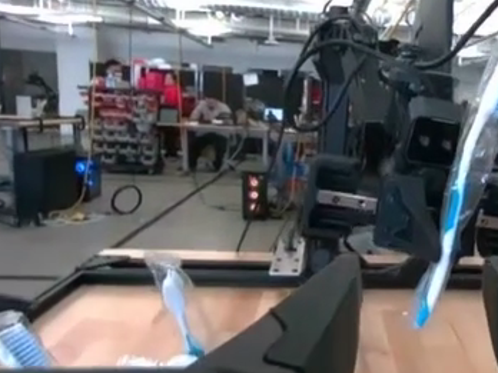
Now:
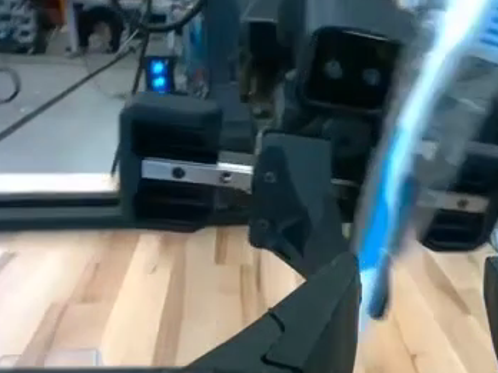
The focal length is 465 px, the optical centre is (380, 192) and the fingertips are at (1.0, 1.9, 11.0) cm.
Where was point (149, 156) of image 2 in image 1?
[322, 189]
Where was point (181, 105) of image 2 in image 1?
[340, 158]
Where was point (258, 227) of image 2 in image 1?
[379, 232]
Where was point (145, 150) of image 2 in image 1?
[320, 186]
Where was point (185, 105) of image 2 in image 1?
[342, 158]
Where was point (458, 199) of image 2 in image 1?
out of view
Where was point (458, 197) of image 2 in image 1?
out of view
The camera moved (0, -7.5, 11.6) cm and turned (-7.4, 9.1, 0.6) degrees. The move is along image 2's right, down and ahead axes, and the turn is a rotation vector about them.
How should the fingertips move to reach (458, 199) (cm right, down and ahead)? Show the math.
In image 1: out of view, so can't triangulate
Estimated depth ~ 24.2 cm
Right of the camera = (x - centre x) * depth / focal length = (458 - 380) * 24.2 / 465 = 4.1 cm
Down from the camera = (y - centre y) * depth / focal length = (199 - 192) * 24.2 / 465 = 0.4 cm
Offset = (right, down, depth) - fingertips = (4.1, 0.4, 24.2) - (1.0, 1.9, 11.0) = (3.1, -1.5, 13.2) cm
Between the fingers? no
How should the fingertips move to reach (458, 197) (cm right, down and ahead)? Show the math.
In image 1: out of view, so can't triangulate
Estimated depth ~ 24.2 cm
Right of the camera = (x - centre x) * depth / focal length = (458 - 380) * 24.2 / 465 = 4.1 cm
Down from the camera = (y - centre y) * depth / focal length = (197 - 192) * 24.2 / 465 = 0.3 cm
Offset = (right, down, depth) - fingertips = (4.1, 0.3, 24.2) - (1.0, 1.9, 11.0) = (3.1, -1.6, 13.2) cm
Between the fingers? no
